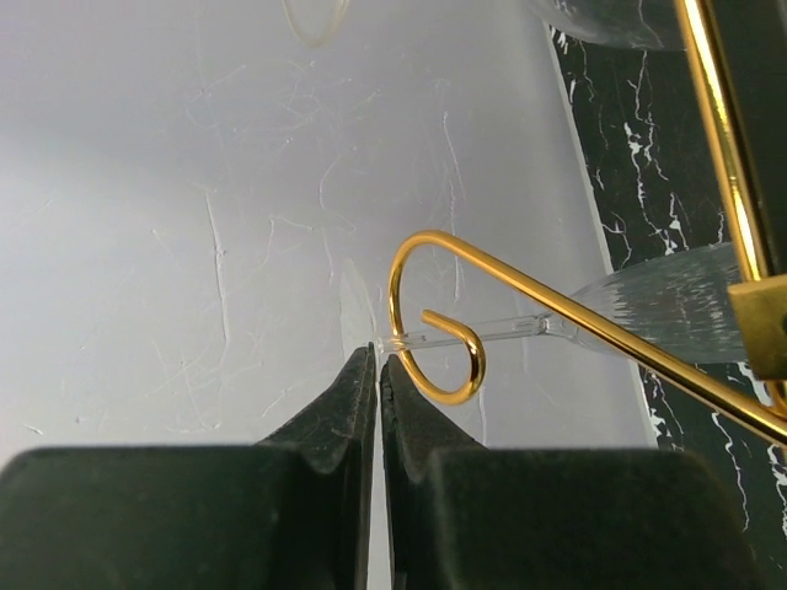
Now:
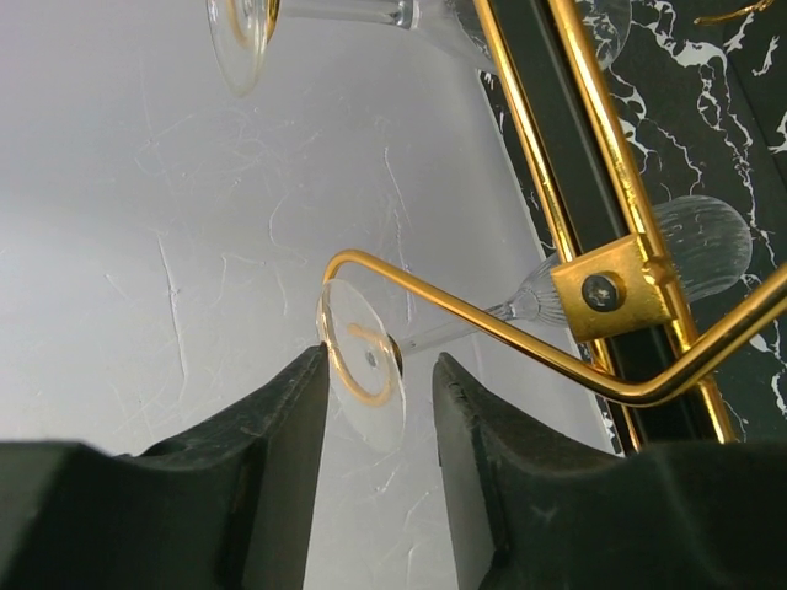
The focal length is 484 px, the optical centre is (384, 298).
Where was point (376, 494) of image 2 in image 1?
hidden
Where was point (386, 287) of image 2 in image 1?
[436, 261]
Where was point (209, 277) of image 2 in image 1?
[256, 239]
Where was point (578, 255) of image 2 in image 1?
[771, 275]
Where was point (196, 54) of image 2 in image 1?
[253, 0]
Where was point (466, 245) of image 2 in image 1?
[521, 222]
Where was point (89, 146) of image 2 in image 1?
[140, 94]
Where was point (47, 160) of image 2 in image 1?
[98, 106]
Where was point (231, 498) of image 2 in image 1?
on the gripper
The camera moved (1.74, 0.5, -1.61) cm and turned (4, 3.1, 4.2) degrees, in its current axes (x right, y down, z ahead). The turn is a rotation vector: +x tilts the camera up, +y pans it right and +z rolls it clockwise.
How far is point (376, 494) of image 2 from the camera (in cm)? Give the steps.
Same point in image 1: hidden, so can't triangulate
Estimated depth ≈ 38.3 cm
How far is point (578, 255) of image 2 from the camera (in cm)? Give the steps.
Same point in image 1: (771, 275)
Lens distortion: small
Corrected for the turn = (771, 275) rotated by (-4, -3.1, -4.2) degrees = (727, 283)
Shift in x = 727 - 578 = 149 px
Pixels from centre = 727 - 384 = 343 px
Depth = (focal length · move right - pixels from centre · move ahead) / shift = (484 · 1.74 - 343 · (-1.61)) / 149 = (842.16 - (-552.23)) / 149 = 1394.39 / 149 = 9.4 cm
